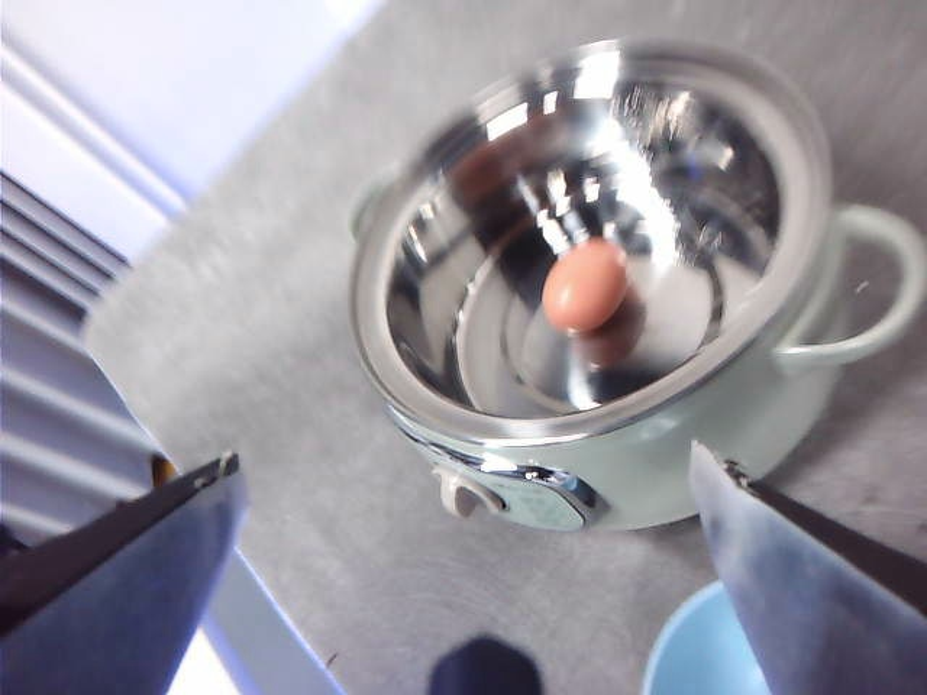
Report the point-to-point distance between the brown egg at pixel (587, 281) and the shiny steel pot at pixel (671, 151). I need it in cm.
8.6cm.
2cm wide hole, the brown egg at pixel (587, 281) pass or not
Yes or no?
No.
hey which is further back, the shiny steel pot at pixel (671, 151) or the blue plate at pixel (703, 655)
The shiny steel pot.
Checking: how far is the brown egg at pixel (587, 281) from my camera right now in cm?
35.3cm.
